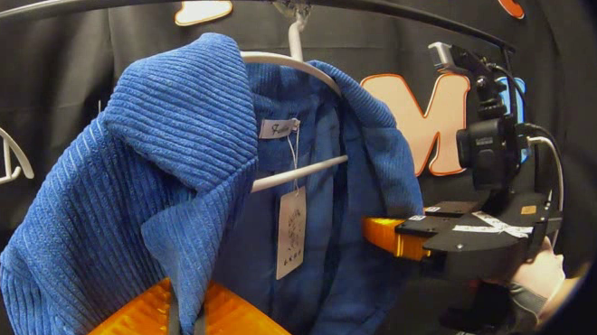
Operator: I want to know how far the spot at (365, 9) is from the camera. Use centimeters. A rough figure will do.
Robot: Approximately 24 centimeters.
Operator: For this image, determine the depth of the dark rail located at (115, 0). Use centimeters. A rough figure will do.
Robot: Approximately 14 centimeters.
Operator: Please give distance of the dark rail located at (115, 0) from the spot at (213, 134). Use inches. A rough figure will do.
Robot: Approximately 6 inches.
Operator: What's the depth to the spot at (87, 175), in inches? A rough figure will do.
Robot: Approximately 4 inches.
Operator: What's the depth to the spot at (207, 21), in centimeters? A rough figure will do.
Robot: Approximately 67 centimeters.
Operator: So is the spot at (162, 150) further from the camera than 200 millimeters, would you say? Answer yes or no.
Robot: No.
